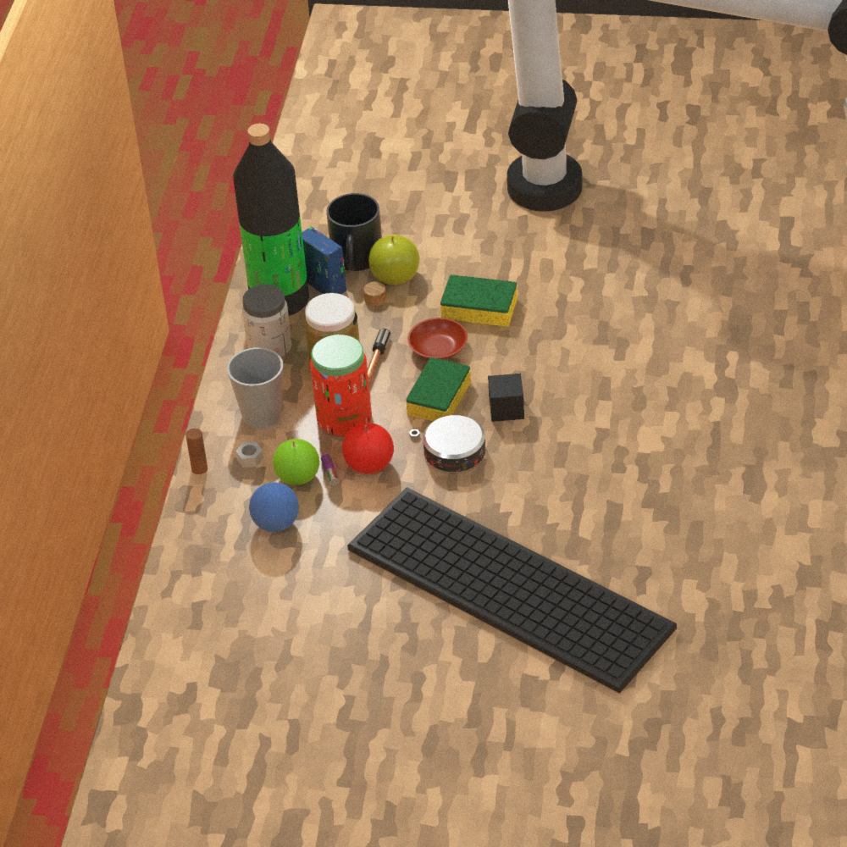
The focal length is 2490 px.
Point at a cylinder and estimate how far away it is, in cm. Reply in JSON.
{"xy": [196, 451], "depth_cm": 339.9}
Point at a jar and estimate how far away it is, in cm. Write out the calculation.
Position in the image: (340, 384)
Endpoints: (335, 335), (346, 434)
Apparent size = √((346 - 335)² + (434 - 335)²) = 100 px
True size ≈ 14.0 cm
Distance from the camera = focal length · true size / apparent size = 2490 · 14.0 / 100 = 348.6 cm
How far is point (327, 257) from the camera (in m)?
3.62
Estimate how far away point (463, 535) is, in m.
3.30
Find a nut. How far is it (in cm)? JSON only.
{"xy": [249, 450], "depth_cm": 345.0}
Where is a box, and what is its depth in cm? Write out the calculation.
Position in the image: (323, 262)
Endpoints: (321, 233), (327, 292)
Apparent size = √((327 - 321)² + (292 - 233)²) = 59 px
True size ≈ 8.9 cm
Distance from the camera = focal length · true size / apparent size = 2490 · 8.9 / 59 = 375.6 cm
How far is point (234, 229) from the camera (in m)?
5.06
